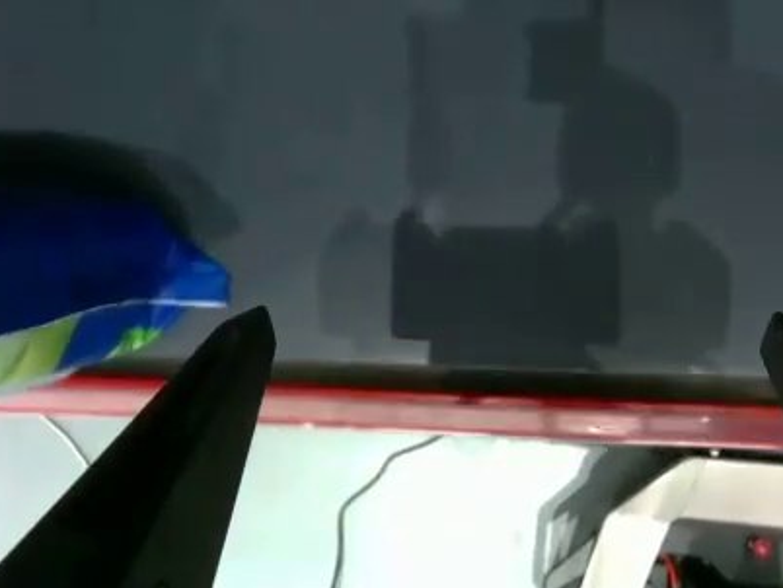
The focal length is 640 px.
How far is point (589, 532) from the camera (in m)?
1.145
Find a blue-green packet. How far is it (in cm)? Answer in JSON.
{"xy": [8, 263], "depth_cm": 15.0}
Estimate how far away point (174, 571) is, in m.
0.089
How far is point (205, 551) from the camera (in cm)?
10.2
